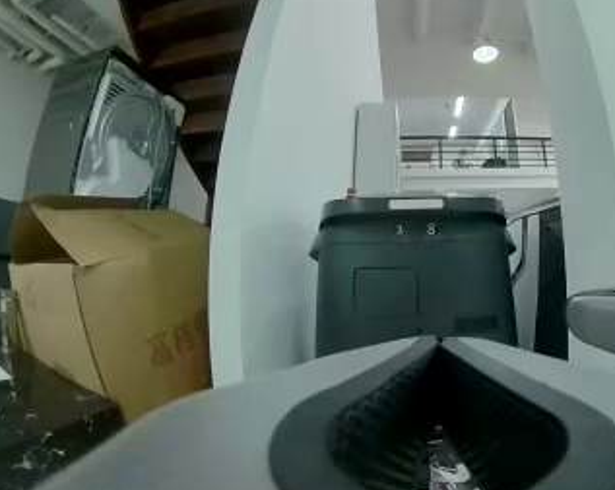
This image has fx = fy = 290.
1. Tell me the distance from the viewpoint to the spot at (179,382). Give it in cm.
About 81.7 cm from the camera.
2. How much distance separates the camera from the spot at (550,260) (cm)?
70.6 cm.
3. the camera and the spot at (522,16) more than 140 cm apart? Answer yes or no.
yes
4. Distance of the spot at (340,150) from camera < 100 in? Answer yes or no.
yes
